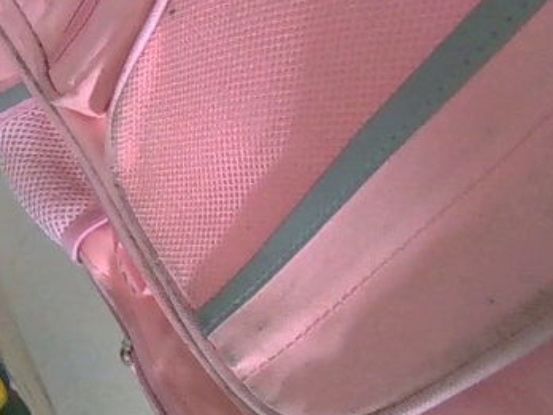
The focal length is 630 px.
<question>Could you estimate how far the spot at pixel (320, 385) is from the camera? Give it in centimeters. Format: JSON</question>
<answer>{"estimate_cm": 17.4}</answer>
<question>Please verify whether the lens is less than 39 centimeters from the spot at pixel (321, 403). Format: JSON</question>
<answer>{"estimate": true}</answer>
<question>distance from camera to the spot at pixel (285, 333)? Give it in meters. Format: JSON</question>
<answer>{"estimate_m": 0.182}</answer>
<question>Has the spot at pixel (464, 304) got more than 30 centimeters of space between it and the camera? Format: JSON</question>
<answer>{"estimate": false}</answer>
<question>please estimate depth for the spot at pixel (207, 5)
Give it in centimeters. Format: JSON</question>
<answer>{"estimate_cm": 18.4}</answer>
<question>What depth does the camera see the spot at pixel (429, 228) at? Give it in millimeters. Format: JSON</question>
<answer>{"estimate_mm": 146}</answer>
